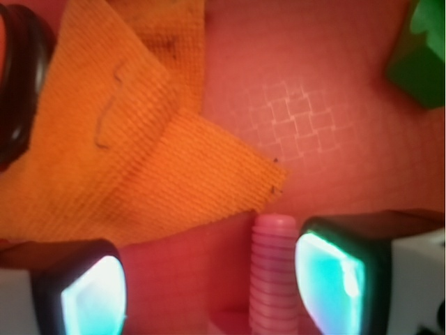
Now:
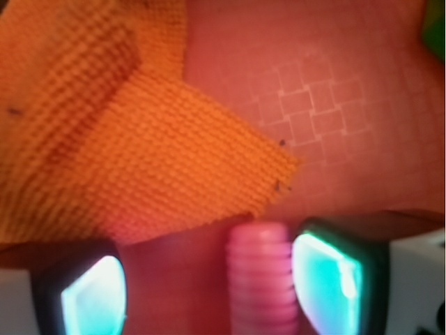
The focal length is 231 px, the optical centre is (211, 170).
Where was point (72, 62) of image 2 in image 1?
[143, 115]
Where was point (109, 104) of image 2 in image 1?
[160, 138]
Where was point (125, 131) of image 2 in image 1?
[172, 156]
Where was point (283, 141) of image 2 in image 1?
[276, 159]
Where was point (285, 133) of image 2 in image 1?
[277, 152]
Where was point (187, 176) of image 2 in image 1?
[212, 185]
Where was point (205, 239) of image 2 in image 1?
[220, 230]
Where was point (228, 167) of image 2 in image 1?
[239, 178]
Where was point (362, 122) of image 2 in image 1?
[333, 142]
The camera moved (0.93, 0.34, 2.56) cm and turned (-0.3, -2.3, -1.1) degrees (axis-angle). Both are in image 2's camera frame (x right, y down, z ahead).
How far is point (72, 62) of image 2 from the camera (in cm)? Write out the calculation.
Match in image 1: (143, 115)
Lens distortion: too large to triangulate
Depth ≈ 4.1 cm
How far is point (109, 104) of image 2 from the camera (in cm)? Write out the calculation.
Match in image 1: (160, 138)
Lens distortion: small
Without the rotation = (160, 138) rotated by (0.3, 2.3, 1.1) degrees = (170, 136)
Shift in x = 170 - 109 = 61 px
Pixels from centre = 170 - 211 = -41 px
Depth = (focal length · move right - pixels from centre · move ahead) / shift = (231 · 0.93 - (-41) · 2.56) / 61 = (214.83 - (-104.96)) / 61 = 319.79 / 61 = 5.2 cm
